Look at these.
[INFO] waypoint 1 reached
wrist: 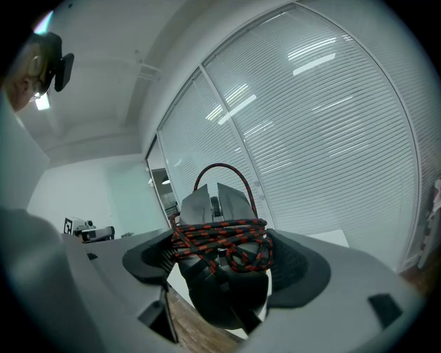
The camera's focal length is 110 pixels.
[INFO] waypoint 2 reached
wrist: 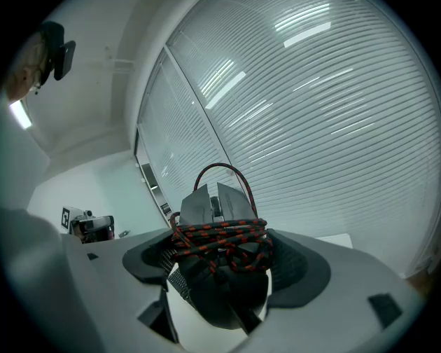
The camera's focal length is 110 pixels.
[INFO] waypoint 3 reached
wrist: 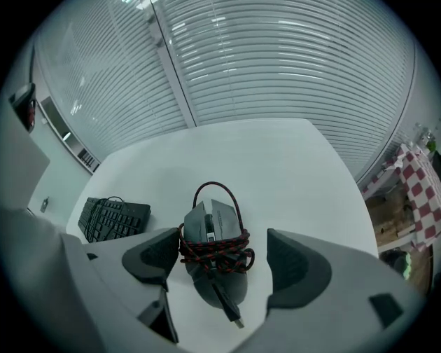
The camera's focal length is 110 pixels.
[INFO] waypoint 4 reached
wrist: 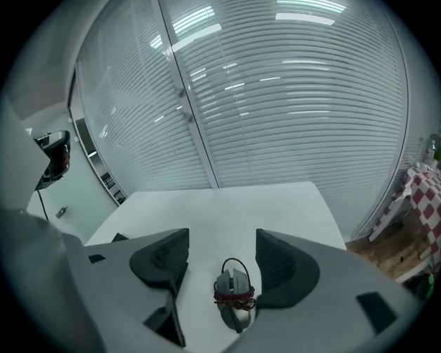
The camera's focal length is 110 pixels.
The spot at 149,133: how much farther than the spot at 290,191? I'd say 0.14 m.
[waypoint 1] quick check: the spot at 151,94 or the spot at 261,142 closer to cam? The spot at 261,142 is closer.
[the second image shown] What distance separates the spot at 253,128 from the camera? The camera is 0.44 m from the spot at 253,128.
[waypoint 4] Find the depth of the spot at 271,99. Its depth is about 0.29 m.
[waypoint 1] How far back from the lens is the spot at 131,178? Roughly 1.80 m.
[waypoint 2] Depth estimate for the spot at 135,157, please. Roughly 1.91 m from the viewpoint.
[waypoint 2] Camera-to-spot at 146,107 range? It's about 1.02 m away.
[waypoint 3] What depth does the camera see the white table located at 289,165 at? Depth: 0.18 m.
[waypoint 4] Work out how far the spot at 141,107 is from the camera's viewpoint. I'd say 0.40 m.
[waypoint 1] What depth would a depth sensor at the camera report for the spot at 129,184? Close to 1.75 m.
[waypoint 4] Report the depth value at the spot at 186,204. 0.44 m.
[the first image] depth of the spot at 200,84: 0.88 m from the camera.
